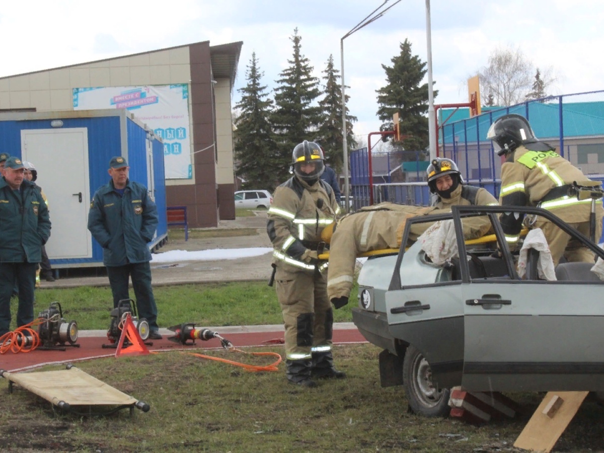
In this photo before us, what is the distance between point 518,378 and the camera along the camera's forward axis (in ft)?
16.6

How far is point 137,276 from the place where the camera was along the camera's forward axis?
946cm

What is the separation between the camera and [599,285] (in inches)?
202

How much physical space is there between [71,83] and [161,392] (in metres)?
24.6

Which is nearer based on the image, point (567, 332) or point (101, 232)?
point (567, 332)

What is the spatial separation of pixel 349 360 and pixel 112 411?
2.79 metres

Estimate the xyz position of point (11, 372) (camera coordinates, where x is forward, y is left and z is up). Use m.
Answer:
(7.44, 2.53, -1.28)

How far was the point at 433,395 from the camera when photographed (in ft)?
19.5

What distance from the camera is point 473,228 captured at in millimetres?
6124

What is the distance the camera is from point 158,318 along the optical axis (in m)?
10.8

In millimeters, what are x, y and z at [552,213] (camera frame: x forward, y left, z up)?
(6101, -1749, 93)

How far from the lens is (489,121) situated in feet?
76.2

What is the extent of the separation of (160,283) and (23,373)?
6.70 meters

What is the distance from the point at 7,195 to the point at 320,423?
16.6 ft

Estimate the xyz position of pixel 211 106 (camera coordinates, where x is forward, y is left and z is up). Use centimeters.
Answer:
(3071, 323, 429)

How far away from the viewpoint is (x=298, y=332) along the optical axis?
23.7 feet

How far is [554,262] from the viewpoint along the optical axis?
623cm

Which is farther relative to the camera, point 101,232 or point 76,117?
point 76,117

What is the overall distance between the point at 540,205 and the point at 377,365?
2171 millimetres

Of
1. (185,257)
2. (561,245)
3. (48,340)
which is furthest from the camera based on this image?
(185,257)

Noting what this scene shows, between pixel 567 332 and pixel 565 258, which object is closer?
pixel 567 332

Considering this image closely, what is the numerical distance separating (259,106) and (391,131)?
35.9 metres

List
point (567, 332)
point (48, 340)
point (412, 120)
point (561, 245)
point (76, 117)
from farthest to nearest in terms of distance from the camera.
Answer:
point (412, 120) > point (76, 117) > point (48, 340) > point (561, 245) > point (567, 332)
